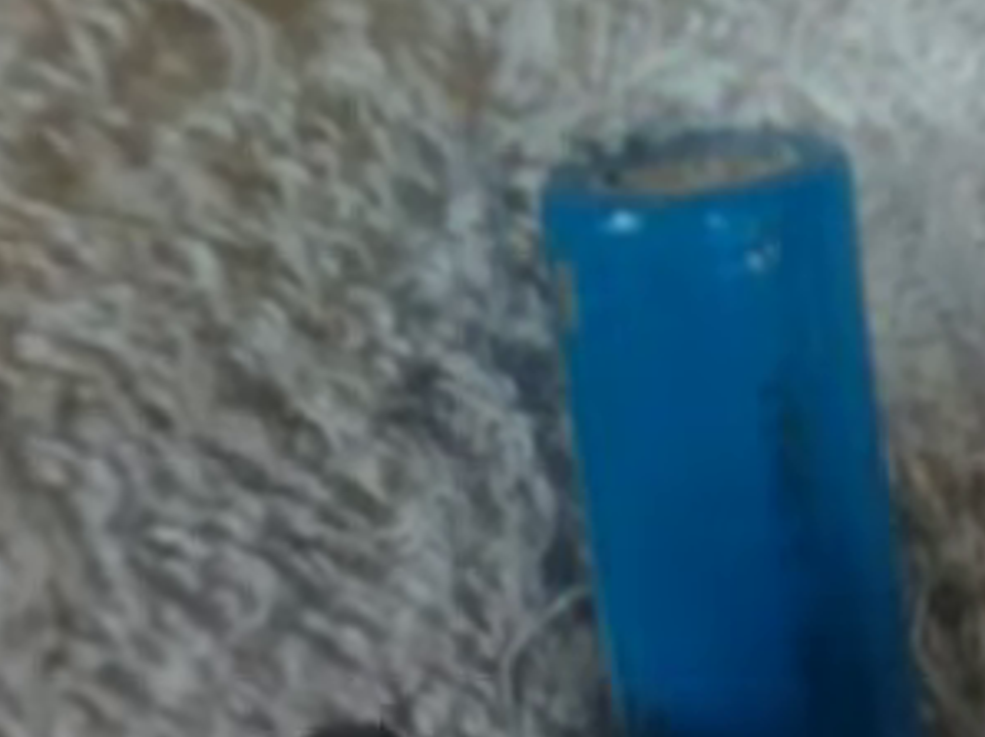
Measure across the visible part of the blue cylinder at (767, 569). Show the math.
Real size: about 1.7 cm
Edge pixels: (598, 591), (893, 553)
Apparent size = sqrt((893 - 598)^2 + (591 - 553)^2) = 297 px
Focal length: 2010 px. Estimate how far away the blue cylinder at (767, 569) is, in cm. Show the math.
Distance from the camera = focal length * real size / apparent size = 2010 * 1.7 / 297 = 11.5 cm
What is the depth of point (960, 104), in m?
0.122
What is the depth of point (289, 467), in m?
0.127
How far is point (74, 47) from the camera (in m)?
0.120
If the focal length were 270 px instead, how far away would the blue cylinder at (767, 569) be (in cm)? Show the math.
Distance from the camera = focal length * real size / apparent size = 270 * 1.7 / 297 = 1.5 cm
